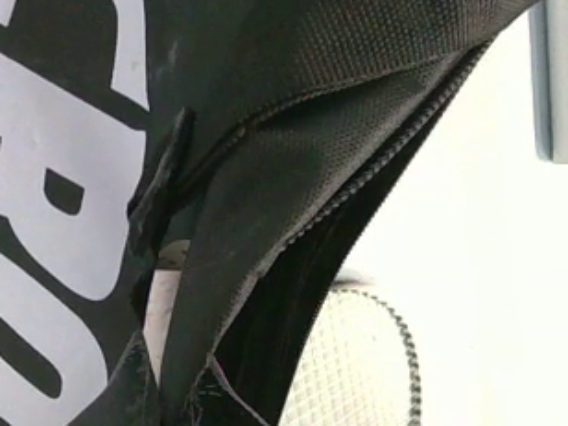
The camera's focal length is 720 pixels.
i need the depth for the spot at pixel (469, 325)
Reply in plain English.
Relative to the camera, the spot at pixel (469, 325) sits at a depth of 57.6 centimetres.
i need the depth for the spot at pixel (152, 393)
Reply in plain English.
Relative to the camera, the spot at pixel (152, 393) sits at a depth of 9.9 centimetres.
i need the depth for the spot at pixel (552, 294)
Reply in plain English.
Relative to the camera, the spot at pixel (552, 294) sits at a depth of 67.8 centimetres.
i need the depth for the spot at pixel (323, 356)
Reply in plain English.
Relative to the camera, the spot at pixel (323, 356) sits at a depth of 44.8 centimetres.
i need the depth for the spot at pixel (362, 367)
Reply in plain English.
Relative to the camera, the spot at pixel (362, 367) sits at a depth of 47.8 centimetres.
